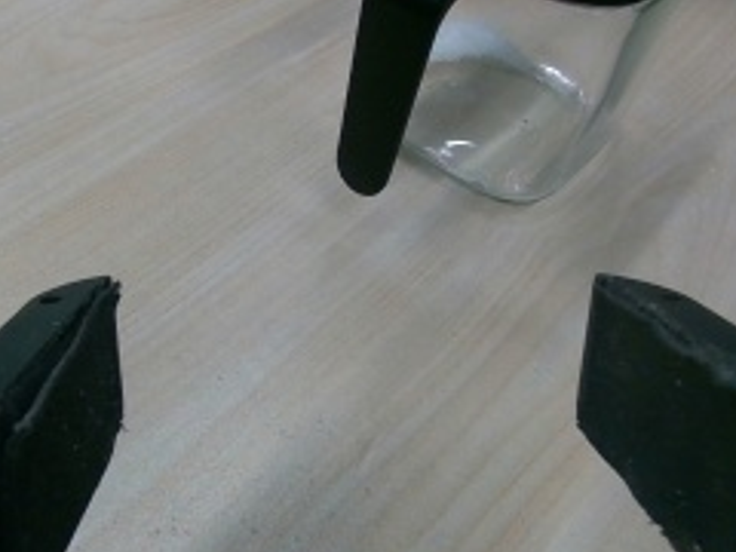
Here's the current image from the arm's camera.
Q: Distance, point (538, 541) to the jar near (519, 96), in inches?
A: ~5.2 in
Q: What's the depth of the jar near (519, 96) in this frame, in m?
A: 0.215 m.
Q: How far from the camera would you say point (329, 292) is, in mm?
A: Somewhere near 175 mm.
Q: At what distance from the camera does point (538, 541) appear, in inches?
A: Close to 5.7 in.
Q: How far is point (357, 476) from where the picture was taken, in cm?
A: Roughly 14.7 cm.
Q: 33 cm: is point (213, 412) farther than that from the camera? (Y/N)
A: N.
